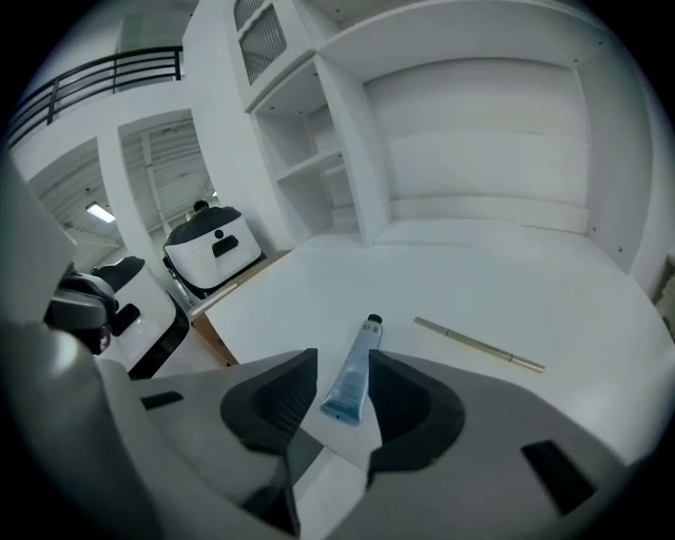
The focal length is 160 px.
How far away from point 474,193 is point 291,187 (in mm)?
587

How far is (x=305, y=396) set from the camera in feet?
0.28

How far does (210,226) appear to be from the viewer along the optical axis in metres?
0.74

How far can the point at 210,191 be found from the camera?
4.03 meters

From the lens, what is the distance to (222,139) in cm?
84.3

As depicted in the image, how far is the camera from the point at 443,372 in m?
0.06

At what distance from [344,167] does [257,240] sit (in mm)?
1010

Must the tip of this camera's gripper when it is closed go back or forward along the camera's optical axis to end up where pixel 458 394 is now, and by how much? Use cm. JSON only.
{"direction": "back", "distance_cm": 6.3}

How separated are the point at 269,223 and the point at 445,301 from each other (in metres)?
1.11

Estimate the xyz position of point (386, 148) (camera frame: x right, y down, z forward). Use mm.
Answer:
(160, -408, 439)

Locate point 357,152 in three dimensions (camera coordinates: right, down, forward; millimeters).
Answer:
(45, -282, 326)

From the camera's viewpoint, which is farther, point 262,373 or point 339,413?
point 339,413

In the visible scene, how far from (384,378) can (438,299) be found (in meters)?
0.17

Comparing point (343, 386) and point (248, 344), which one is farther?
point (248, 344)

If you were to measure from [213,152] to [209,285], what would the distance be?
1197 mm

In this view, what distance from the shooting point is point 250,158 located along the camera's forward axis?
31.50 inches

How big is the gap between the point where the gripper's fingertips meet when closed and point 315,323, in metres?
0.13

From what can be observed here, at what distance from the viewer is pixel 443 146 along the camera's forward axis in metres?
0.34

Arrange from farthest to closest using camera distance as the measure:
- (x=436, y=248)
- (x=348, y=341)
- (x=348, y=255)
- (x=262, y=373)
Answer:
1. (x=348, y=255)
2. (x=436, y=248)
3. (x=348, y=341)
4. (x=262, y=373)

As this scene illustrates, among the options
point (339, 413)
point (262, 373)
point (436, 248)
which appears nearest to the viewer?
point (262, 373)

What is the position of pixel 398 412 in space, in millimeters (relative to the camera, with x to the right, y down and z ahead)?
(32, 76, 65)

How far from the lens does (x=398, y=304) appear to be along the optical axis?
0.716 feet

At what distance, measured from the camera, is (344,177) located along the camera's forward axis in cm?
57.5

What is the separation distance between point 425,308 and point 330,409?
166 mm

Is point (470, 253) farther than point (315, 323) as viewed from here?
Yes

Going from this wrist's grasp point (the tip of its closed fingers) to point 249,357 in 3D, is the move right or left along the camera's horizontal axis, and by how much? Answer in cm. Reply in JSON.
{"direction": "left", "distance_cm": 12.2}

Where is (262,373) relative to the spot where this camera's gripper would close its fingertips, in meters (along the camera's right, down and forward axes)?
(-0.027, -0.006, -0.046)
